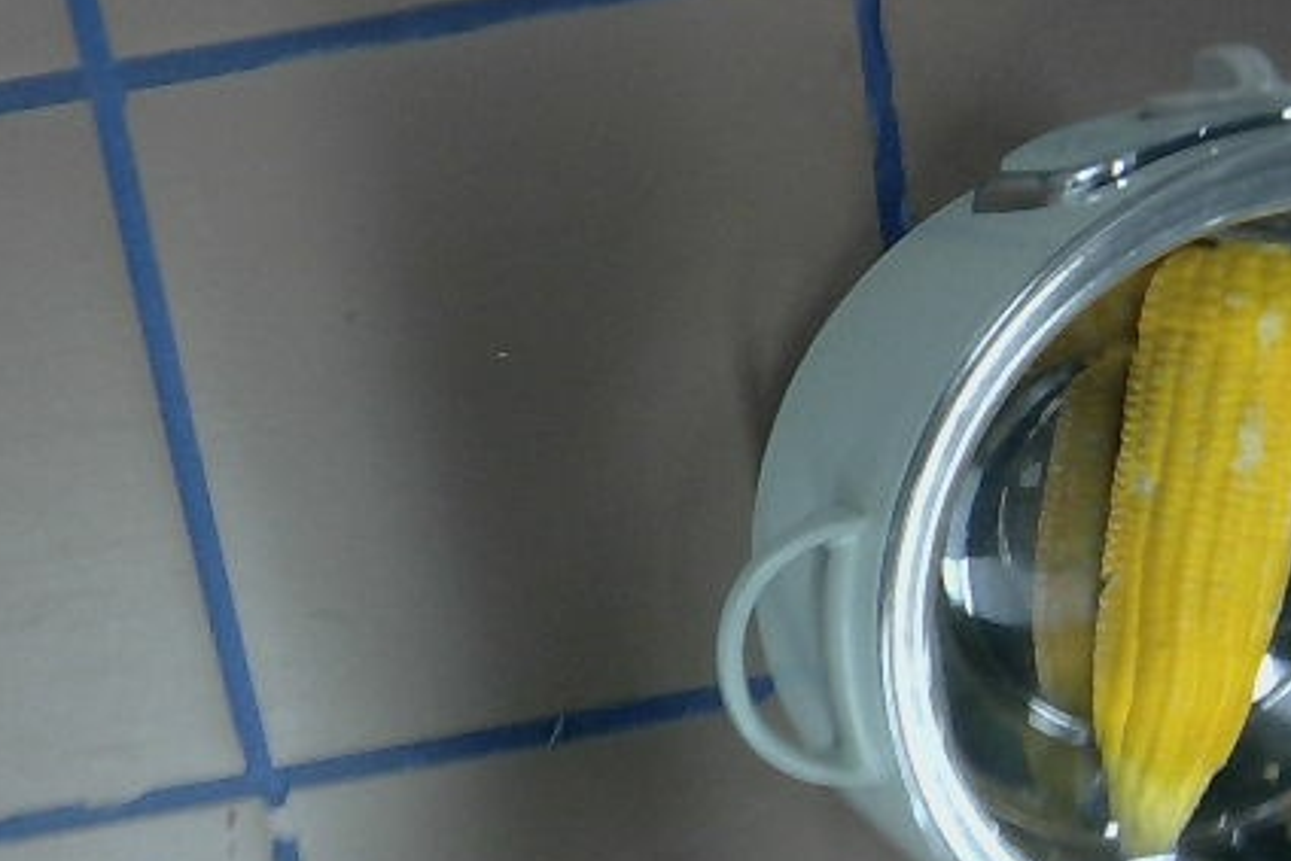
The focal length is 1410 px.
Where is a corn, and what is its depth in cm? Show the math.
Pixel: (1234, 363)
Opposite edges: (1134, 854), (1256, 246)
Span in the image = sqrt((1256 - 1134)^2 + (854 - 246)^2) = 620 px
Actual span: about 17.9 cm
Distance from the camera = focal length * actual span / span in the image = 1410 * 17.9 / 620 = 40.7 cm
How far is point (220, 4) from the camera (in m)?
0.44
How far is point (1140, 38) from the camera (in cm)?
45.3
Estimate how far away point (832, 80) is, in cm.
45.2
